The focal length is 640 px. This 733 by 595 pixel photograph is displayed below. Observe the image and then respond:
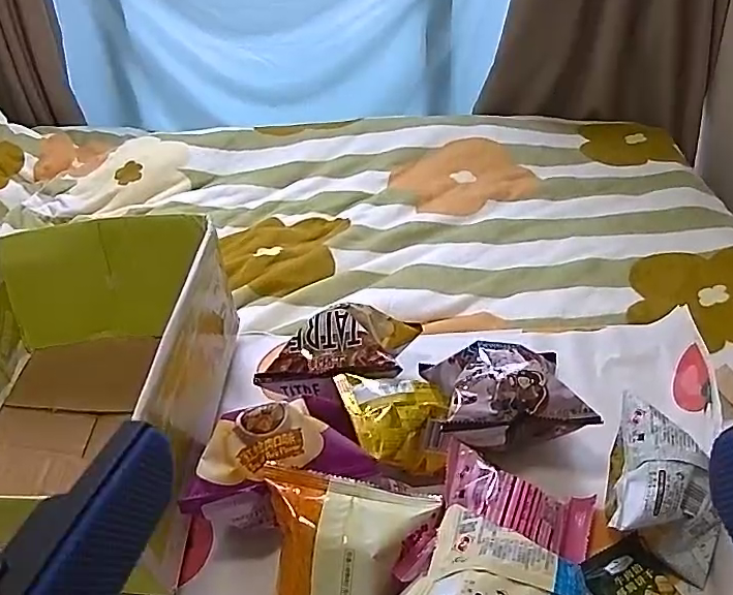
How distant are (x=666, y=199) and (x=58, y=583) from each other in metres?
1.164

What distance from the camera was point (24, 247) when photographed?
55.7 centimetres

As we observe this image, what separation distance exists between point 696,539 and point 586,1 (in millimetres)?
1311

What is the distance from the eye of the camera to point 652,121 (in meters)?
1.422

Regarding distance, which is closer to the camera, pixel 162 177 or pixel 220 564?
pixel 220 564

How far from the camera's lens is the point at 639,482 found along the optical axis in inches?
13.52

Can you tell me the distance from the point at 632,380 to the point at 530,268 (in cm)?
46.3

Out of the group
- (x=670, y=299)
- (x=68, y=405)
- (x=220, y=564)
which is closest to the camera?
(x=220, y=564)

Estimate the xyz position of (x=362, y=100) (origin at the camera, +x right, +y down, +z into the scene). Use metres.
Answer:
(-0.017, -0.528, 1.661)

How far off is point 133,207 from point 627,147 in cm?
102.8

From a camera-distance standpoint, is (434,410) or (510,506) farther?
(434,410)

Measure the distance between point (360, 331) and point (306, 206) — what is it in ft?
2.332

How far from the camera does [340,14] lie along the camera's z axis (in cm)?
152.2

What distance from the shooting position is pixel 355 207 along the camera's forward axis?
1.146 m

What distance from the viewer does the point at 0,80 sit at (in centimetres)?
146.5

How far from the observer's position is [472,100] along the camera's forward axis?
5.416 feet

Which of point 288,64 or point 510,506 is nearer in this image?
point 510,506

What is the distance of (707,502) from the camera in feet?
1.123

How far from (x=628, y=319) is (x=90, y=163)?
1165 mm

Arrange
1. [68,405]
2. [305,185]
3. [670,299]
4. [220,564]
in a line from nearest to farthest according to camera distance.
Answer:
[220,564]
[68,405]
[670,299]
[305,185]

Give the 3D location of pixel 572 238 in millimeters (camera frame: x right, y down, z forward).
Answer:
(338, -96, 1007)

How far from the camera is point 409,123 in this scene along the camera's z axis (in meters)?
1.350

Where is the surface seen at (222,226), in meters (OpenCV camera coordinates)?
(-0.265, -0.126, 1.143)
